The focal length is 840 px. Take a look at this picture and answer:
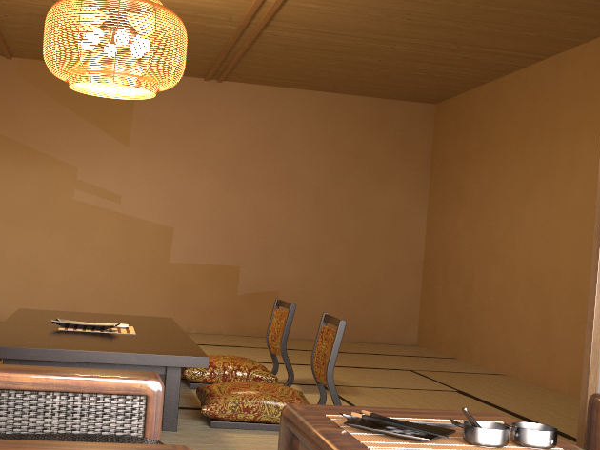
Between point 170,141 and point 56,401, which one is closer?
point 56,401

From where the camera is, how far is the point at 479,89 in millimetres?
7858

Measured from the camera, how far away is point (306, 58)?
23.6 ft

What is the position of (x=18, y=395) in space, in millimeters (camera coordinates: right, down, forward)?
(-621, 376, 1816)

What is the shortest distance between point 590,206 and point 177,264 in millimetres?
3952

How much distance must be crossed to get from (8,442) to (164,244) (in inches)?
278

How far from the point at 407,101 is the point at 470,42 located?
2.42 meters

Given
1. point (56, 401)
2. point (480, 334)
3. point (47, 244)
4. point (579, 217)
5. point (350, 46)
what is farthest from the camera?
point (47, 244)

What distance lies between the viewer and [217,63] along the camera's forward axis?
7495 mm

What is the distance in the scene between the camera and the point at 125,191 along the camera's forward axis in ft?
26.6

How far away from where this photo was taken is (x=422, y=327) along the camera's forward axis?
866 cm

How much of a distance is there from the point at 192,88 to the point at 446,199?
2.70 metres

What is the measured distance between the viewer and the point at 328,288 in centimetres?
856

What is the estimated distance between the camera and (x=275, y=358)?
18.1 feet

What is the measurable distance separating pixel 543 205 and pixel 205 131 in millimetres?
3368

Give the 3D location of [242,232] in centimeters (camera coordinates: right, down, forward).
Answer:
(-57, 8, 836)

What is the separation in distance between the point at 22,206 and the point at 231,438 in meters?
4.90

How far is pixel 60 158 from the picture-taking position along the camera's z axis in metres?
7.97

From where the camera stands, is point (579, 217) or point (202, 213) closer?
point (579, 217)

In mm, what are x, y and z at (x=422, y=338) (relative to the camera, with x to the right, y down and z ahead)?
(1244, 1157, 8640)

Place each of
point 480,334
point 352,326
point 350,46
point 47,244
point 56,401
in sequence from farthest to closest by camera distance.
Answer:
1. point 352,326
2. point 47,244
3. point 480,334
4. point 350,46
5. point 56,401

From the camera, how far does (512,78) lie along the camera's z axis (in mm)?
7242

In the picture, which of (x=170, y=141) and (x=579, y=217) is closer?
(x=579, y=217)
